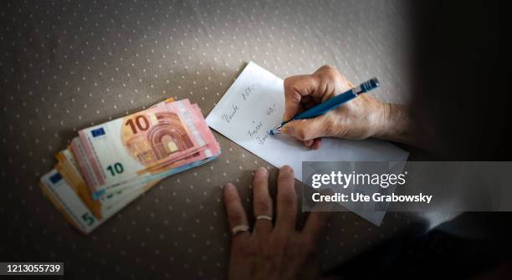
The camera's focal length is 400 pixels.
**Quick question, how long is the handwritten note, in inches?**
8.7 inches.

**The handwritten note width, in inches?**
3.8 inches.

**Give your best guess for how wide the blue ballpoint pen at pixel x=331, y=103 is. I need it in inches.**
0.4 inches.

**If I'm looking through this camera, how far away is the handwritten note, in inches?**
18.4 inches.

